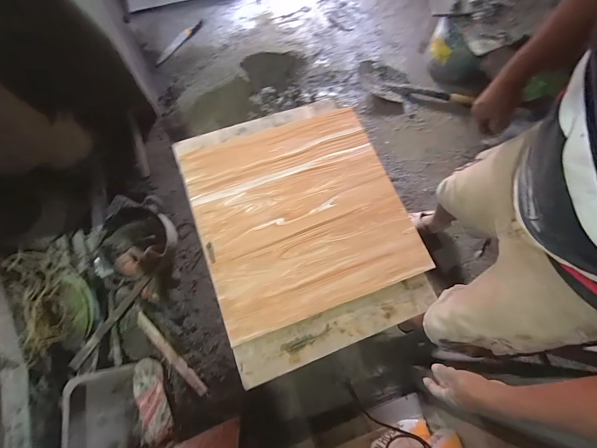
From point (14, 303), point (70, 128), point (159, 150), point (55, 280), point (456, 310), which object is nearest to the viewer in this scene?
point (456, 310)

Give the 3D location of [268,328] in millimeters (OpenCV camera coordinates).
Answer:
(-82, 285, 807)

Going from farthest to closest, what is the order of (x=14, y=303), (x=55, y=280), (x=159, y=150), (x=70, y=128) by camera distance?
(x=159, y=150) → (x=70, y=128) → (x=55, y=280) → (x=14, y=303)

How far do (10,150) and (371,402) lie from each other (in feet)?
5.49

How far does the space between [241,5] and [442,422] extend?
96.93 inches

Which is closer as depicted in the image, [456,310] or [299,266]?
[456,310]

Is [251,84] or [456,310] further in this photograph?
[251,84]

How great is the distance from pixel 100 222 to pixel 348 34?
1.78 m

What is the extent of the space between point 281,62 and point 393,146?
73.8cm

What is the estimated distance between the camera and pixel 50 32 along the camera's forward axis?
41.25 inches

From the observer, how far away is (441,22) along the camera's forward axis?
1.60 m

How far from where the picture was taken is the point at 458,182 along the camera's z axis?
77.7 cm

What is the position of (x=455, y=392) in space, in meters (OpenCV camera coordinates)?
(0.274, 0.294, 0.515)

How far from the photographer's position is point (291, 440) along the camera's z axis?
108.3 centimetres

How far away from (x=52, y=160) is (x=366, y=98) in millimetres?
1513

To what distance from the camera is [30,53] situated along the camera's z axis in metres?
1.03

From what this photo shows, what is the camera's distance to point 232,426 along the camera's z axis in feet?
3.45

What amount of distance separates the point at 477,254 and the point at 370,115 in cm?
87.6

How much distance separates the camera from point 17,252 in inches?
42.02

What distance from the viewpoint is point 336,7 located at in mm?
1938

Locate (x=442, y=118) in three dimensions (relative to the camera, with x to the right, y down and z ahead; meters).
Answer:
(0.794, -0.584, 1.633)

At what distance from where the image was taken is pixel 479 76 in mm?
1673

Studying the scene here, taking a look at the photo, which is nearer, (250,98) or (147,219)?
(147,219)
